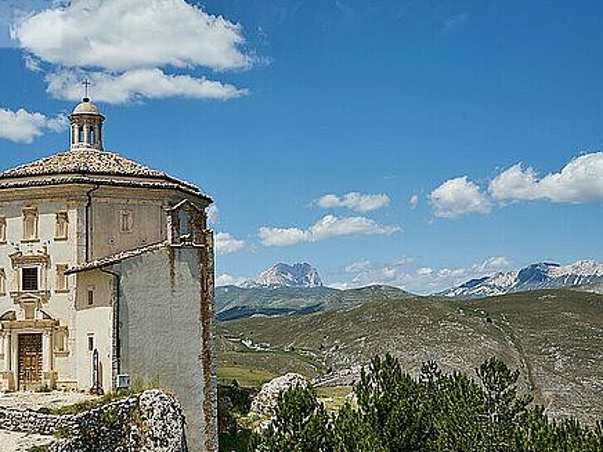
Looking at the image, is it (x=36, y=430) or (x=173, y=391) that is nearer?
(x=36, y=430)

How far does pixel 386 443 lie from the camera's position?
2918 centimetres

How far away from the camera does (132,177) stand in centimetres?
4369

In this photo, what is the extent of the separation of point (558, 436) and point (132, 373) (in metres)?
19.9

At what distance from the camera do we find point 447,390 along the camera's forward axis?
107 feet

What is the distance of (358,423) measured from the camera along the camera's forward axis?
27.8 meters

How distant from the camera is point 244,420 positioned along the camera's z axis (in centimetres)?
4517

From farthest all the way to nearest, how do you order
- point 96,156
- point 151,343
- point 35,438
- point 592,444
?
point 96,156, point 151,343, point 35,438, point 592,444

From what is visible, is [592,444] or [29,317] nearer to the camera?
[592,444]

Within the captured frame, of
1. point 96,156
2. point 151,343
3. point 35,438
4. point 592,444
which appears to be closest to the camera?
point 592,444

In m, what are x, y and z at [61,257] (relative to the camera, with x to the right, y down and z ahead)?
(-12.86, 1.71, 41.91)

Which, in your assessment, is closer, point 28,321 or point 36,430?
point 36,430

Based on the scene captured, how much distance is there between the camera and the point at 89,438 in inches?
1299

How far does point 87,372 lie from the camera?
39.6 m

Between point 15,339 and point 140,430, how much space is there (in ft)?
37.1

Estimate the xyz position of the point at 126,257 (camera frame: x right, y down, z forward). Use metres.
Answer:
(-8.45, 1.54, 37.90)

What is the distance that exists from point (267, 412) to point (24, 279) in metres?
15.6

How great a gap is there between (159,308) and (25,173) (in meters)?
11.6

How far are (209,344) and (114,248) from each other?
7.50 meters

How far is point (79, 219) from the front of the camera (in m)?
41.6

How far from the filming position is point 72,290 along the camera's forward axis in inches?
1632

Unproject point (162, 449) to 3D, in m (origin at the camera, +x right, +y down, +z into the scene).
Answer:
(-6.19, 9.97, 35.03)

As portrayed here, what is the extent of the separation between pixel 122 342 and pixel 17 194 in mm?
11168
